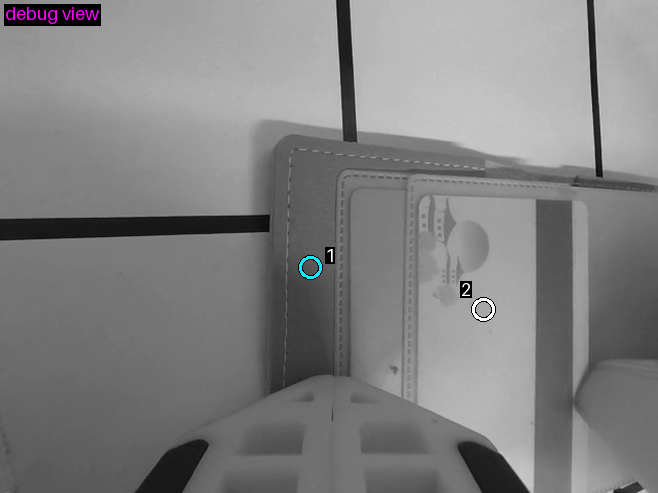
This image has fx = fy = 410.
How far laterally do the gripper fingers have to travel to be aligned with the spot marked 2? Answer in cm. 3.9 cm right
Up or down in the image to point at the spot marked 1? up
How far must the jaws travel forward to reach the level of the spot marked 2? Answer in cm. 1.9 cm
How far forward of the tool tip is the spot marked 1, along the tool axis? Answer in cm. 1.1 cm
